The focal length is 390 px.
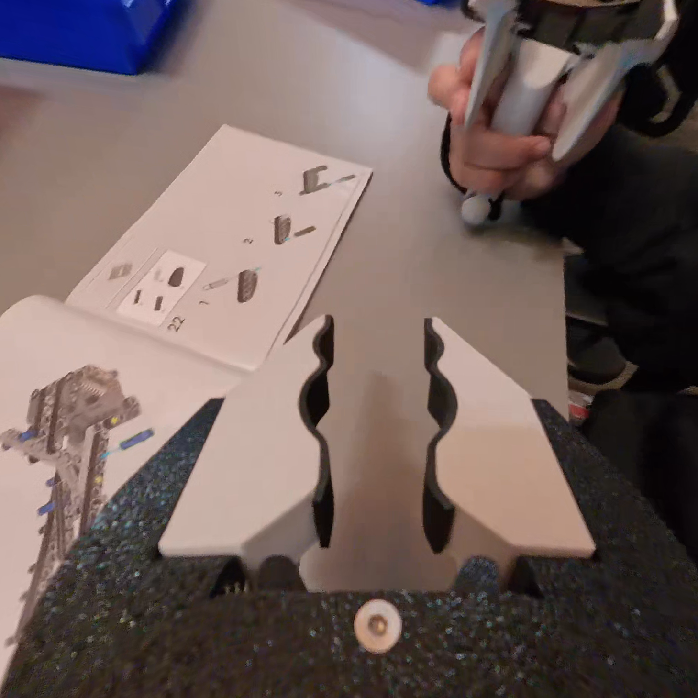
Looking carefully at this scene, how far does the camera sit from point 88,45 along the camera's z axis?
0.335 metres

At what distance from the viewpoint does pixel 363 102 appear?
35.6 cm

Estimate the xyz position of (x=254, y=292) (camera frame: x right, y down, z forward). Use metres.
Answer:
(-0.057, -0.035, 0.250)

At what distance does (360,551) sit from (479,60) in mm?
228

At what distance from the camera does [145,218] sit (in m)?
0.275

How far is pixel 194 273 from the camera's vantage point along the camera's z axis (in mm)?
255

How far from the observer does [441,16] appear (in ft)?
1.487

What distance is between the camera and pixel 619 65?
5.90 inches

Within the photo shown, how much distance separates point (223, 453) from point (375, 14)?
535mm

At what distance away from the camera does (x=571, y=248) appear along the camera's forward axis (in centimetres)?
36.8

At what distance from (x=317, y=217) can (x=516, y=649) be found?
10.87 inches

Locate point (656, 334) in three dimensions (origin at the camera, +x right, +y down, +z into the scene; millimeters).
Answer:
(238, -11, 277)

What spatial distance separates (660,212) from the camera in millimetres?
244

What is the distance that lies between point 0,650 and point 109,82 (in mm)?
392

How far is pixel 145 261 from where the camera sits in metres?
0.257

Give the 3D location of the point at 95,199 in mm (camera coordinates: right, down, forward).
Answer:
(-170, -101, 283)
